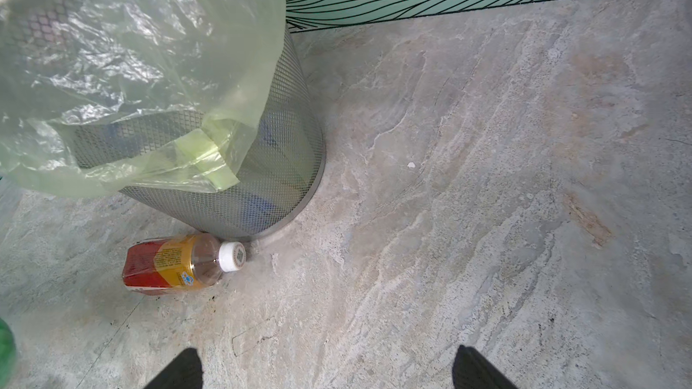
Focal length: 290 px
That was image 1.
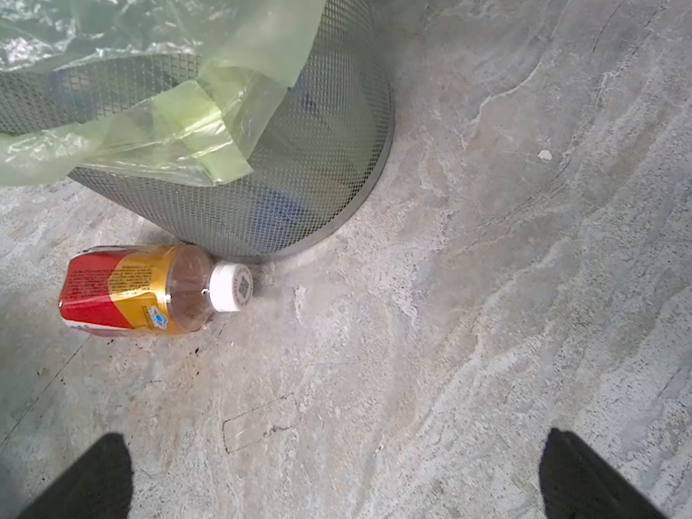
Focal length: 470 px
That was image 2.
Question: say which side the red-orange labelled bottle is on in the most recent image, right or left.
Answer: left

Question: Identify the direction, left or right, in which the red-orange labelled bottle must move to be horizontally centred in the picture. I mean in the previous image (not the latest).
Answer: right

